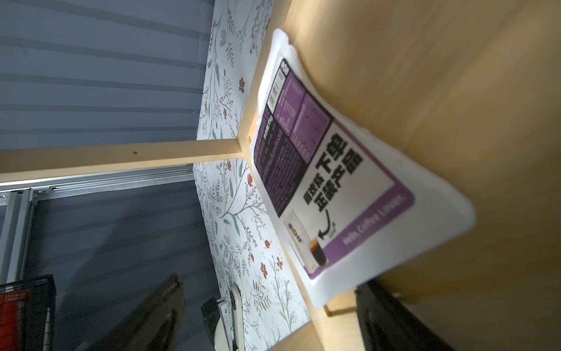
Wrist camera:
Distance between the shelved purple pouch near (319, 170) and the purple-labelled pouch near (334, 181) please
Use cm. Leave out the unit.

1

Depth estimate for the shelved purple pouch near (319, 170), please. Use cm. Leave out the unit.

10

please estimate depth for pixel (215, 301)
Use cm. Leave out the unit.

33

So how far away from us is the purple-labelled pouch near (334, 181) in this picture in cm? Leave out the unit.

9

What's the range from the camera to pixel (436, 160) in cm? Leave out the unit.

7

Work out how far pixel (49, 189) is from the camera's viewpoint. Use cm. Leave out the unit.

47

Is the gap between the camera and pixel (323, 232) smaller than 7.6 centimeters?

Nope

What's the camera depth reading for pixel (477, 289) in cm? Leave out the unit.

6

